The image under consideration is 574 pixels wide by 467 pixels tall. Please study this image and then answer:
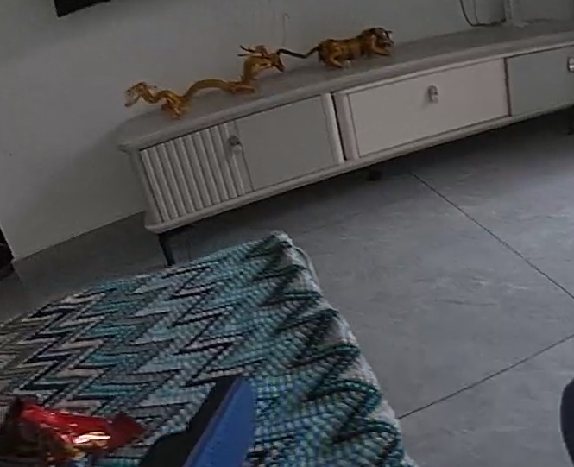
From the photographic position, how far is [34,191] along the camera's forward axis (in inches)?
68.35

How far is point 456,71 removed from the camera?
1.587m

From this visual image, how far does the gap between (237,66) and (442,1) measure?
783mm

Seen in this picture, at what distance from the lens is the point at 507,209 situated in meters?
1.424

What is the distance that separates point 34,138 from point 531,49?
1724 millimetres

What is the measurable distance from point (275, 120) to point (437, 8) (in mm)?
786

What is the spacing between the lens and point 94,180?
1764mm

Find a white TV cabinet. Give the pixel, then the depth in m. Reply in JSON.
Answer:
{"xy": [373, 124], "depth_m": 1.614}

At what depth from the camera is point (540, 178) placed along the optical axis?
5.079ft

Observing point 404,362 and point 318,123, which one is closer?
point 404,362

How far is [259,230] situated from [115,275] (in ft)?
1.636

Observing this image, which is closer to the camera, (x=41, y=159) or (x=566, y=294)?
(x=566, y=294)

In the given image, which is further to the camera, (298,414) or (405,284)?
(405,284)

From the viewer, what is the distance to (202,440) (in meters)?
0.094

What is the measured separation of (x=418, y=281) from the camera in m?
1.241

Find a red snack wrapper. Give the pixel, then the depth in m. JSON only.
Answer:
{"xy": [59, 441], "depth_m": 0.324}

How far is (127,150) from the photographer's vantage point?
4.833ft

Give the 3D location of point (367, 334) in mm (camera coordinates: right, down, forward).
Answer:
(170, 218, 1124)

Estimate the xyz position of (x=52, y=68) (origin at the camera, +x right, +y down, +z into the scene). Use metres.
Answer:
(-0.796, -0.526, 1.571)
